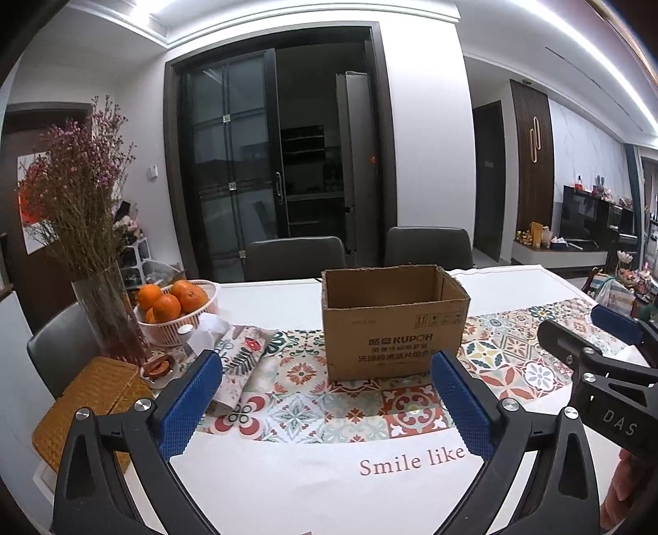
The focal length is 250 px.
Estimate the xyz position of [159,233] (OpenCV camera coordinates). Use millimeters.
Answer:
(-1266, -348, 1597)

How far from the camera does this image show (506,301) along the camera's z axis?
1.926 ft

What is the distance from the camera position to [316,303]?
0.679 meters

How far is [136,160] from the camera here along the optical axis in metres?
1.364

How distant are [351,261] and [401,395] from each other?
1626mm

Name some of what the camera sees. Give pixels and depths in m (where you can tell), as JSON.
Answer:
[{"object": "small dish", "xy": [156, 366], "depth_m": 0.411}, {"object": "woven mat", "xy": [86, 403]}, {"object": "fabric tissue pouch", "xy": [243, 362], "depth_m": 0.411}, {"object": "open brown cardboard box", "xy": [395, 325], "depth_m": 0.357}, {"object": "patterned table runner", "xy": [313, 395], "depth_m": 0.388}]

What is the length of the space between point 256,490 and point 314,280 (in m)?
0.653

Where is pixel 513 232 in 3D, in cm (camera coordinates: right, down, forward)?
(219.0, -54.9, 232.1)

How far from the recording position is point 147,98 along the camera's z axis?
1.160 m

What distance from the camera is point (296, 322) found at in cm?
60.0

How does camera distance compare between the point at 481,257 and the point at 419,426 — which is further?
the point at 481,257

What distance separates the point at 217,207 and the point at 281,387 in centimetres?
159.3

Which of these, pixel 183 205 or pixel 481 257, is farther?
pixel 481 257

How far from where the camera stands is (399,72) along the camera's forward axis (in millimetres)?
1151

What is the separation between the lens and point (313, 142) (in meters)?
3.151

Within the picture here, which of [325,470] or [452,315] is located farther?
[452,315]

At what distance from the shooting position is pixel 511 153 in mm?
2045

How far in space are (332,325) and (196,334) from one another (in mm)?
219
